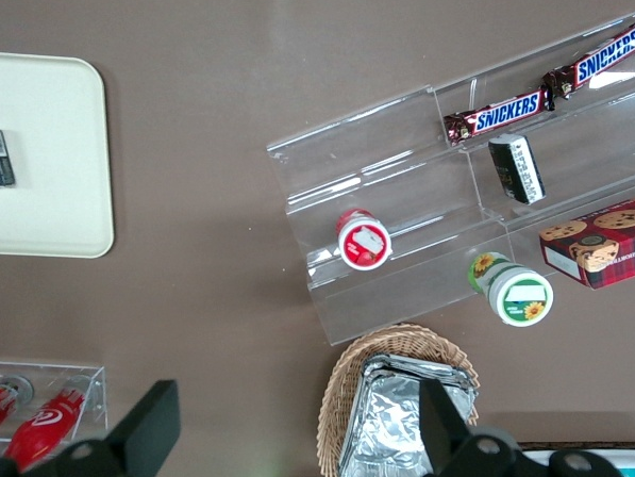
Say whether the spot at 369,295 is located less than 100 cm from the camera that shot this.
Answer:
Yes
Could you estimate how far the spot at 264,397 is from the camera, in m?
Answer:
Close to 0.656 m.
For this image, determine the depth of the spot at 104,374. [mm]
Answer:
About 650 mm.
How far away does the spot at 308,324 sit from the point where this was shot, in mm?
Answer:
Its depth is about 628 mm.
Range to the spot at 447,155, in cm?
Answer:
Close to 56.3 cm.
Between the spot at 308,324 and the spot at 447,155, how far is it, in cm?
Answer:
I get 31.0 cm.
